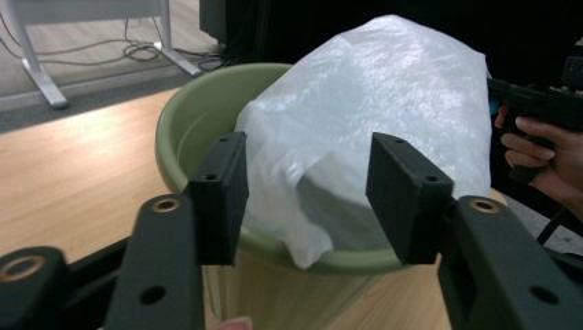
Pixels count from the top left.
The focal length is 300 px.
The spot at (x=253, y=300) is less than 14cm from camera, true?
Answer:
Nope.
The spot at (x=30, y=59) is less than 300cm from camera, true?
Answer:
Yep.
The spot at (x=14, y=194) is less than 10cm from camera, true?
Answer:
Nope.
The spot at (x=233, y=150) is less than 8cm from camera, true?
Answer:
Nope.
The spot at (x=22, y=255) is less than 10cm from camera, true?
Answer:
Yep.
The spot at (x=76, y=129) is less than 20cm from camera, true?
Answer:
Nope.
